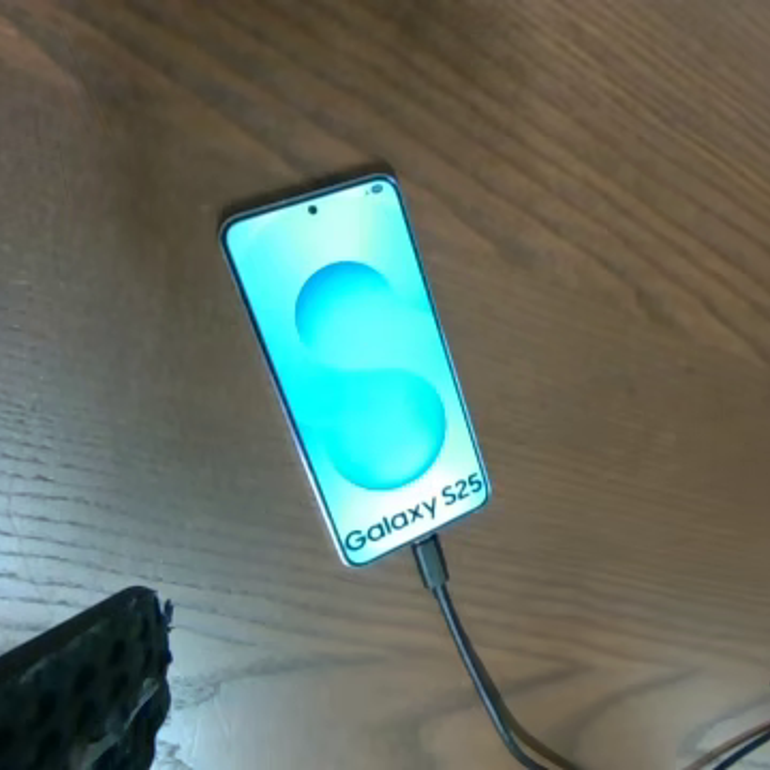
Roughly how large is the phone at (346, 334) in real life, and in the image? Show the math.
Physical size: about 14.3 cm
Opposite edges: (304, 196), (410, 539)
Size in the image = sqrt((410 - 304)^2 + (539 - 196)^2) = 359 px
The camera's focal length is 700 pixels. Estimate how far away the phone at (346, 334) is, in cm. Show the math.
Depth = focal length * physical size / size in the image = 700 * 14.3 / 359 = 27.9 cm
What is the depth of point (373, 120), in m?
0.266
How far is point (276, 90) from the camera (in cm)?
24.8
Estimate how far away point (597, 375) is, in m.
0.335
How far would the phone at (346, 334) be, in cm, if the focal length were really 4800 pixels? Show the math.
Depth = focal length * physical size / size in the image = 4800 * 14.3 / 359 = 191.2 cm
